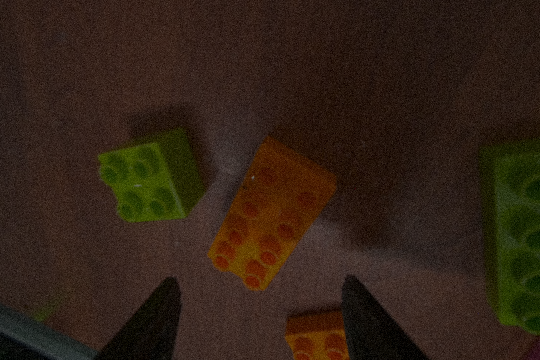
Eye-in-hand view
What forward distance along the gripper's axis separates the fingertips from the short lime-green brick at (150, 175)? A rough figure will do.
2 cm
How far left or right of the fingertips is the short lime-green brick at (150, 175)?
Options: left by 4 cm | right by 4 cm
left by 4 cm
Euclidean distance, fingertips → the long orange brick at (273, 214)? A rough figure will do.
3 cm
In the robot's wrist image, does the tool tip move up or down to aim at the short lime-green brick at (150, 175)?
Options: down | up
up
